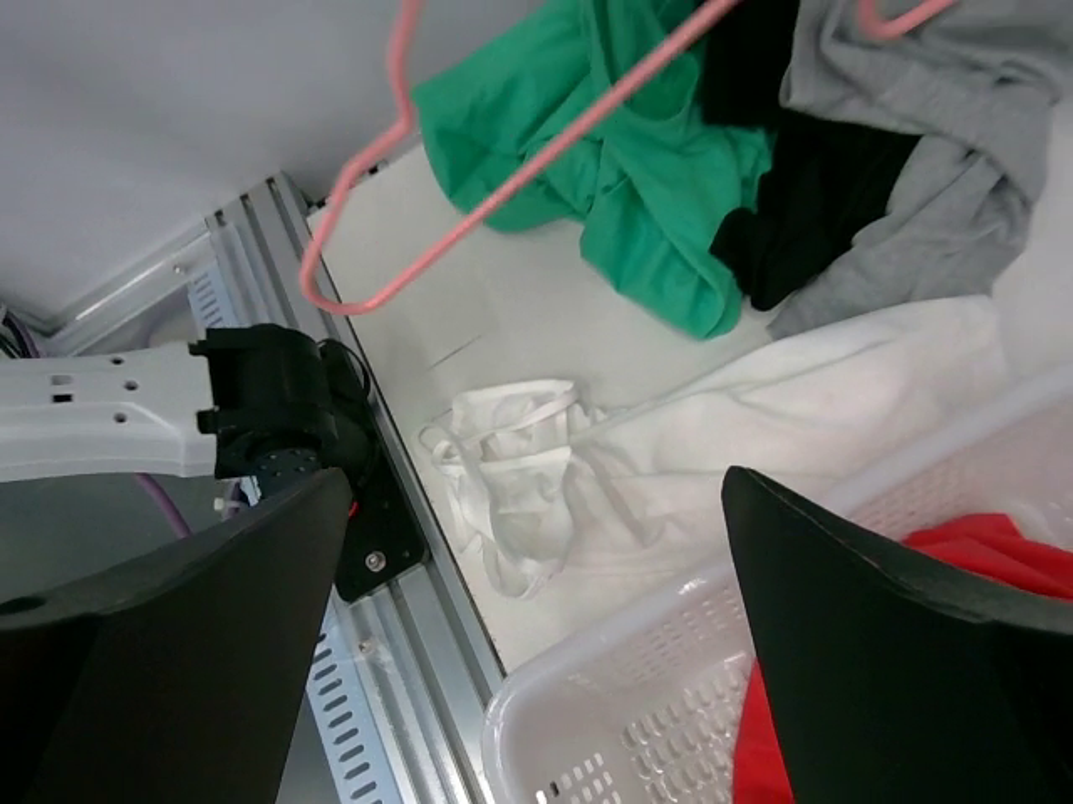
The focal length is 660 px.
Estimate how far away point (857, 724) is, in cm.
8.9
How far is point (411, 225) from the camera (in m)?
0.557
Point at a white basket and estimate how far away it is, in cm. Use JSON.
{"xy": [621, 716], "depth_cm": 37.5}
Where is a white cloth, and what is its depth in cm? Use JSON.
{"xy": [582, 506], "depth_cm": 40.8}
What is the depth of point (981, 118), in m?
0.385
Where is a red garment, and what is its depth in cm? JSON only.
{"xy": [984, 545], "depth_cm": 33.0}
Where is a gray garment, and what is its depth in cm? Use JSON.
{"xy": [974, 82], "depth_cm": 39.3}
